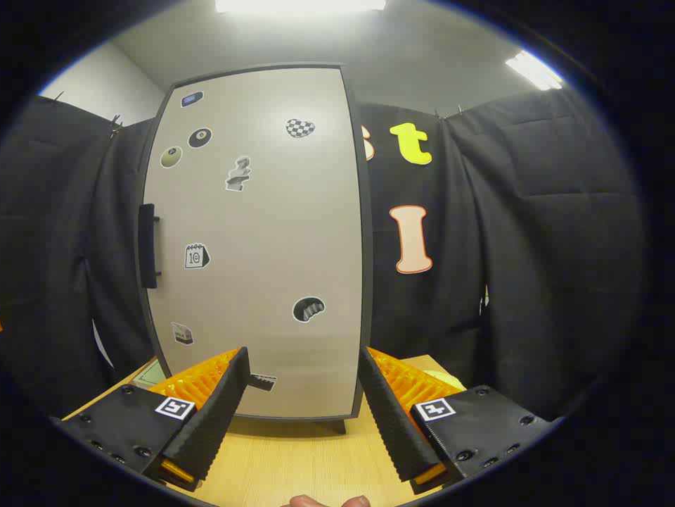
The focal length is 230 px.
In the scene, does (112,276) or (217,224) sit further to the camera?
(112,276)

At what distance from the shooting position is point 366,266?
324mm

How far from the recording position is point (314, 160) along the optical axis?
12.07 inches

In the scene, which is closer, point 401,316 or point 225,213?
point 225,213

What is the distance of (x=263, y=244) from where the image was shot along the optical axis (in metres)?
0.303

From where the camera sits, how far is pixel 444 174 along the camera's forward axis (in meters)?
0.897

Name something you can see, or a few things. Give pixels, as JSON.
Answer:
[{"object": "person", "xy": [358, 503]}]

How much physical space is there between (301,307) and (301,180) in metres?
0.208

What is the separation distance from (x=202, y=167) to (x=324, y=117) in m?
0.214

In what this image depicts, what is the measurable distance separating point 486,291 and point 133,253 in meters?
1.464

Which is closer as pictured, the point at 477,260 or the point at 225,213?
the point at 225,213

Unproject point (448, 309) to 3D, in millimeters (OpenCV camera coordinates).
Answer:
(462, 250, 818)

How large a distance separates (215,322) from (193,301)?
0.052 m

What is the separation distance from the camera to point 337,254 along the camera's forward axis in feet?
1.044

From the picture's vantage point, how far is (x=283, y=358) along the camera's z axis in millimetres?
321

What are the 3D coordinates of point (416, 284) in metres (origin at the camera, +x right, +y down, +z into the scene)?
(0.338, 0.143, 0.910)

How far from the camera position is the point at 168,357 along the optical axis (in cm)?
28.3

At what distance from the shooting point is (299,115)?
30.1 centimetres
